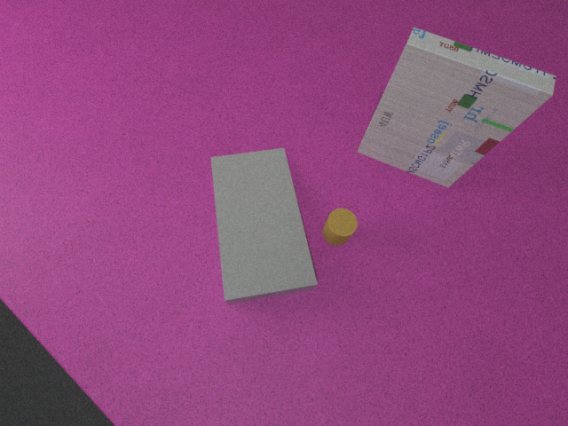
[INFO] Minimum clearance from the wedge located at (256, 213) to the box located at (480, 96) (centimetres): 8.4 cm
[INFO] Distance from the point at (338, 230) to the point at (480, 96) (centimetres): 16.3 cm
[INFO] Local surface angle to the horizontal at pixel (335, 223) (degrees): 0°
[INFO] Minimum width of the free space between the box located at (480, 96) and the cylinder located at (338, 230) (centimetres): 8.9 cm
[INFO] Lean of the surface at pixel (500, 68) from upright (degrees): 90°
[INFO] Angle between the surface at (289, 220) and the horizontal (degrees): 11°
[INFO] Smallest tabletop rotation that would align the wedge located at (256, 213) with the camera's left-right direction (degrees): 80°
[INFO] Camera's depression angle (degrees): 68°
